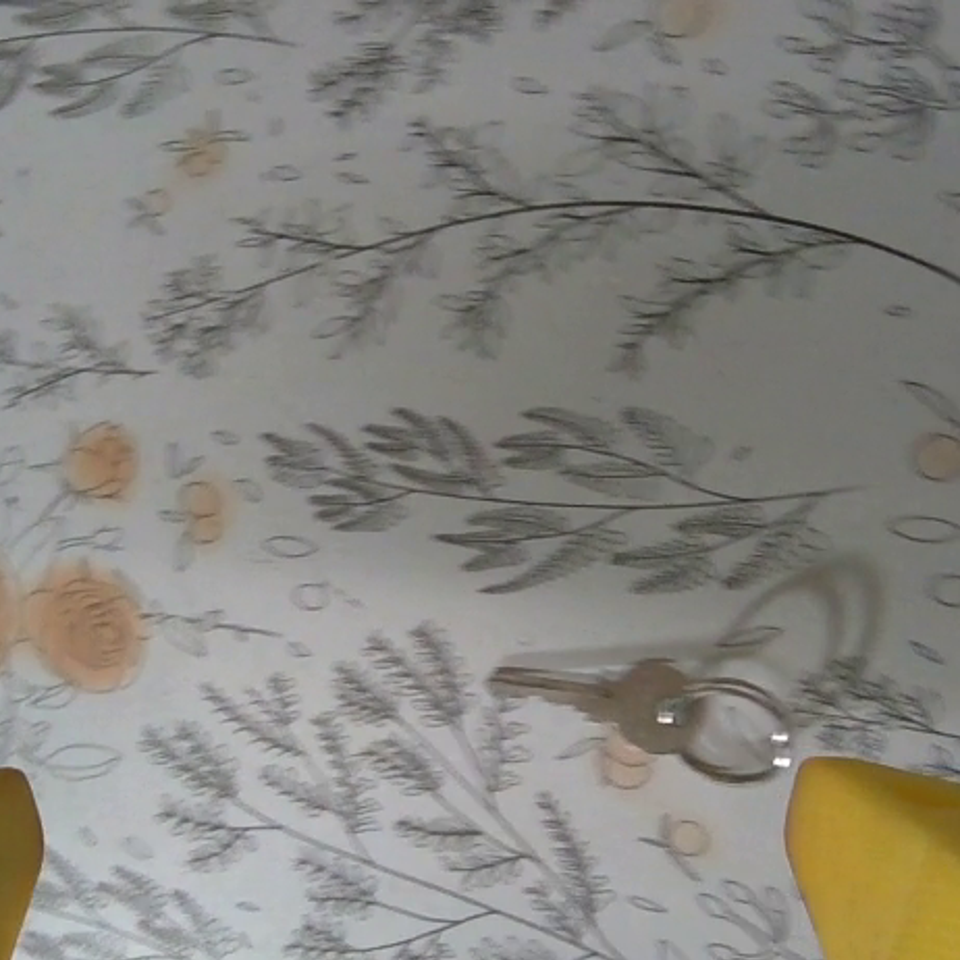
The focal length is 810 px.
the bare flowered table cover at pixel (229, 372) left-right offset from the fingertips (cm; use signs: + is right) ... -4
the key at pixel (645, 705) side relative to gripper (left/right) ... right
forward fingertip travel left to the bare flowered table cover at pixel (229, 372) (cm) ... 10
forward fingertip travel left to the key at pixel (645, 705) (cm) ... 5
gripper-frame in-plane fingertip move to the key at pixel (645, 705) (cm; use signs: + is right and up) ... [4, -3]
